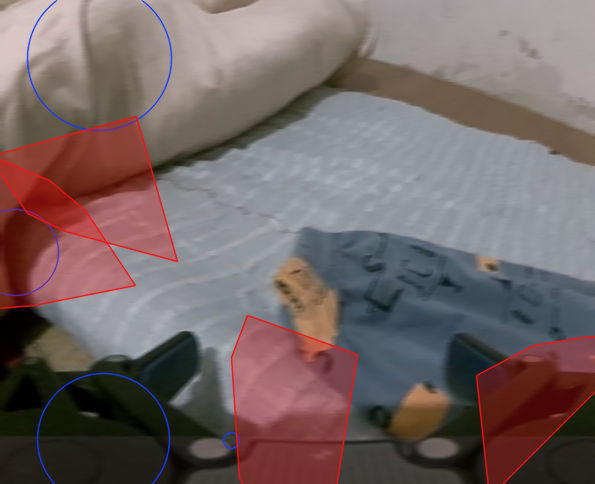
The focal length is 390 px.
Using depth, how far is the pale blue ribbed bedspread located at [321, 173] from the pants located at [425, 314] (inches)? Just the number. 9
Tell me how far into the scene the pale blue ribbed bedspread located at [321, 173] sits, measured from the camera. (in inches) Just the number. 15
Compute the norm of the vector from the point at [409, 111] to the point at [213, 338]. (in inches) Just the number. 22
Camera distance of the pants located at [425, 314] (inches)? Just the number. 8
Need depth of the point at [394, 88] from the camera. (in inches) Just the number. 40
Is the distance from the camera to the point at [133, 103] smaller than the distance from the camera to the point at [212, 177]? yes
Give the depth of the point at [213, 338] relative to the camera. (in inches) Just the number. 7
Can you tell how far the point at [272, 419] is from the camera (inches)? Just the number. 6
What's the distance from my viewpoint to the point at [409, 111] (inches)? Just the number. 24
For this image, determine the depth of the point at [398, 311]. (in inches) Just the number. 8
